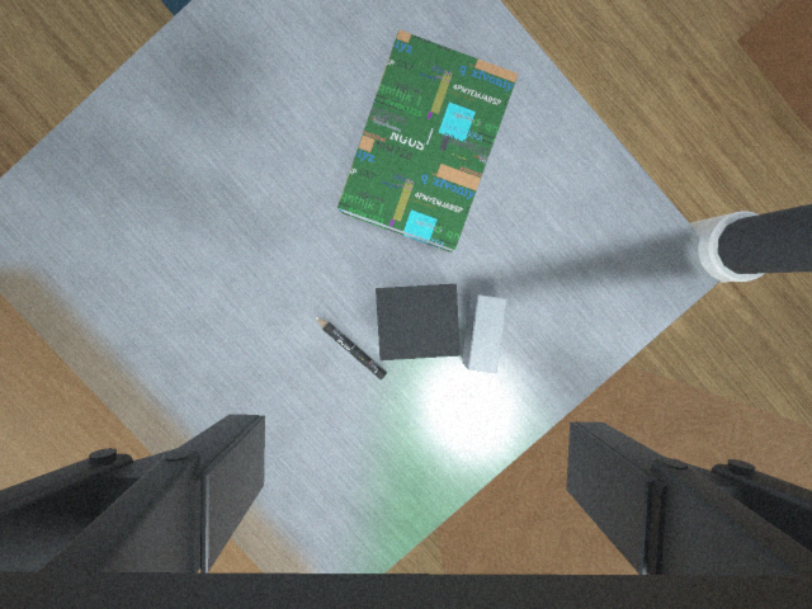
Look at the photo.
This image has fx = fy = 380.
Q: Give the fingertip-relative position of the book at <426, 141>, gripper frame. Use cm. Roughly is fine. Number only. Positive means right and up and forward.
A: 4, 23, 35
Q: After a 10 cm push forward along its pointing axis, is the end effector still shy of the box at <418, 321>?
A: yep
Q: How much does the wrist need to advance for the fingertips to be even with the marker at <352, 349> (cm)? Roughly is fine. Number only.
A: 37
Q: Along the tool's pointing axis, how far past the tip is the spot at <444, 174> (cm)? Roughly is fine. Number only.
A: 35
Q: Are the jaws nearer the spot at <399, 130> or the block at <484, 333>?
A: block at <484, 333>
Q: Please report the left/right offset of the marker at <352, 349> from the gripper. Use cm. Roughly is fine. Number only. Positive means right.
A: -6
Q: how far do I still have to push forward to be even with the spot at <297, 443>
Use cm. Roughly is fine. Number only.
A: 39
